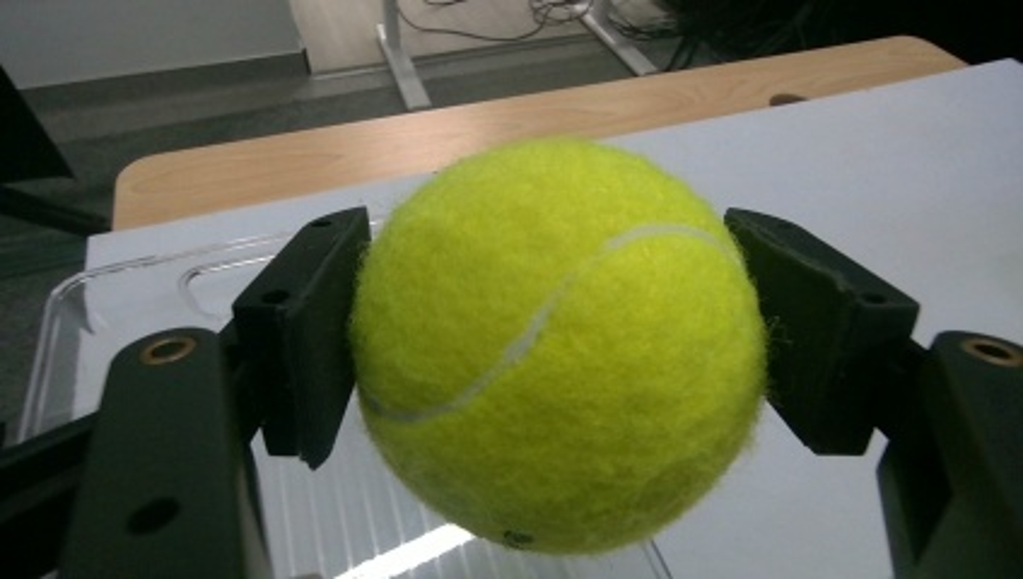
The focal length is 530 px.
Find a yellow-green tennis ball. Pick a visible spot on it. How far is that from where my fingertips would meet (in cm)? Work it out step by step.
Where the fingertips would meet: pixel (534, 266), depth ≈ 10.8 cm
Yellow-green tennis ball: pixel (558, 324), depth ≈ 6.9 cm
Ahead = object depth - fingertip depth = 6.9 - 10.8 = -3.9 cm
Right of the fingertips ≈ 0.2 cm
Down from the fingertips ≈ 0.9 cm
Distance = sqrt(ahead^2 + right^2 + down^2) = sqrt((-3.9)^2 + 0.2^2 + 0.9^2) = 4.0 cm
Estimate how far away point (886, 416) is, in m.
0.077
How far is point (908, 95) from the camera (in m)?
0.467
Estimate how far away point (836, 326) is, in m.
0.078
